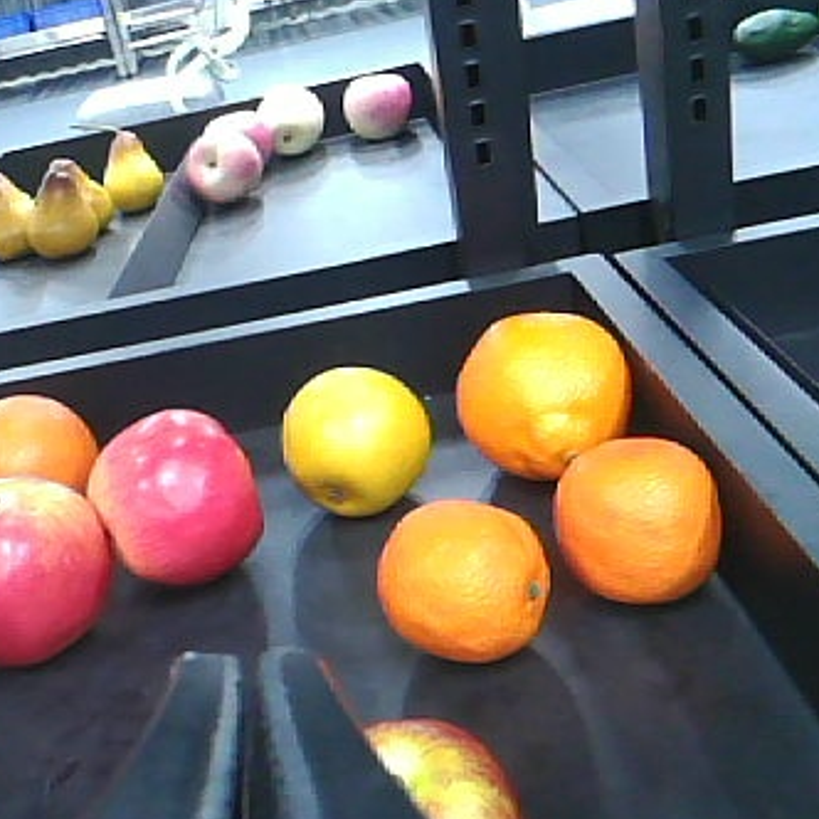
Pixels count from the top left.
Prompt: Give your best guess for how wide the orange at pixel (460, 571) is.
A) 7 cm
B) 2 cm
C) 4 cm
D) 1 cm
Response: A)

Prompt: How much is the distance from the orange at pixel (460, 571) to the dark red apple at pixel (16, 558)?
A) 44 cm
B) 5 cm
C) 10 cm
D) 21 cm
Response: D)

